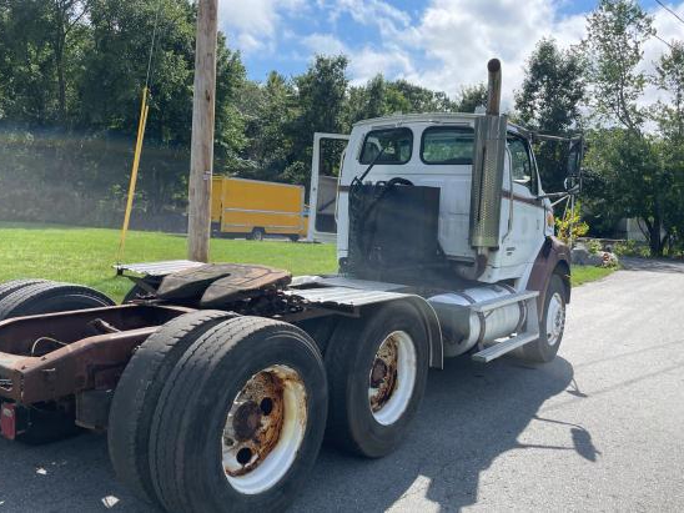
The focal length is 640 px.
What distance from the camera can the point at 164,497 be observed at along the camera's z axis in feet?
9.46

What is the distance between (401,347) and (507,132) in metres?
2.61

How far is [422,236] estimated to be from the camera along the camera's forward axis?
19.7 ft

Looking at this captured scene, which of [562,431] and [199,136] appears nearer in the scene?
[562,431]

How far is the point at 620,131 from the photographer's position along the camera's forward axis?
3129cm

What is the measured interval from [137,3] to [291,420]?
108 feet

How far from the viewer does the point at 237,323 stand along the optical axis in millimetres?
3297

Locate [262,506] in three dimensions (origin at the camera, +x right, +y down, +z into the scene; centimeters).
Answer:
(-40, 126, 320)

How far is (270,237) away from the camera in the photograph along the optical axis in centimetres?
3205

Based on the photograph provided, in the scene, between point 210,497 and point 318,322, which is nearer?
point 210,497

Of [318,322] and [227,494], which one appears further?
[318,322]

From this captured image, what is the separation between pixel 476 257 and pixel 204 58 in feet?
14.0

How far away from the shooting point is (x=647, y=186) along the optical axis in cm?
3004

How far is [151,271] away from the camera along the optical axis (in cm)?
501

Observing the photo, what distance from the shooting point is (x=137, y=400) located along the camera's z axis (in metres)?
2.95

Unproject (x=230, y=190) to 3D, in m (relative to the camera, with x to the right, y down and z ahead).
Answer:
(-5.02, -2.97, 28.60)

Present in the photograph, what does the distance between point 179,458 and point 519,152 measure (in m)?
4.93

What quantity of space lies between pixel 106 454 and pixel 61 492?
0.53 metres

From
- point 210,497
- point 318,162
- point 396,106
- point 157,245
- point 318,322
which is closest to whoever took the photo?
point 210,497

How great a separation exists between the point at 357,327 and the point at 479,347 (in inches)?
75.1

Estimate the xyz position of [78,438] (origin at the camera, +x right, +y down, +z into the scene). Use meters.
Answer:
(-1.78, 1.23, 4.31)

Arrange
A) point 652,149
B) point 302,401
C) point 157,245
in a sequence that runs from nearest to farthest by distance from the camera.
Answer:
point 302,401 → point 157,245 → point 652,149

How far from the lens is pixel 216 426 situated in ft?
9.72
